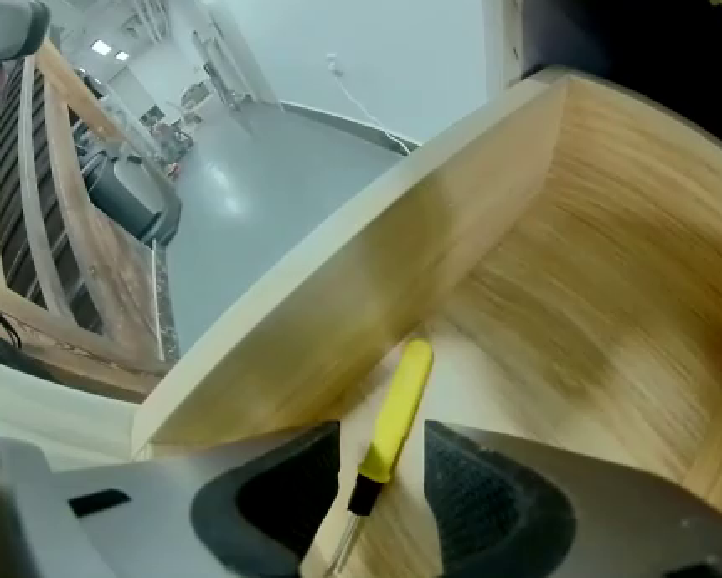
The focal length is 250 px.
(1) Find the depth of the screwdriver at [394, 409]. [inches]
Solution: 5.3
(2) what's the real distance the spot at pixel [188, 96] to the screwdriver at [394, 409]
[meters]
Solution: 4.441
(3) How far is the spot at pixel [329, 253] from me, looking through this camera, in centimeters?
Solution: 7.8
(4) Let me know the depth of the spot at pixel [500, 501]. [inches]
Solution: 1.8
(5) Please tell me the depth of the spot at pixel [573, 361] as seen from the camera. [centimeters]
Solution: 11.5
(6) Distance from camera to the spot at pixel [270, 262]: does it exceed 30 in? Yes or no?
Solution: Yes.
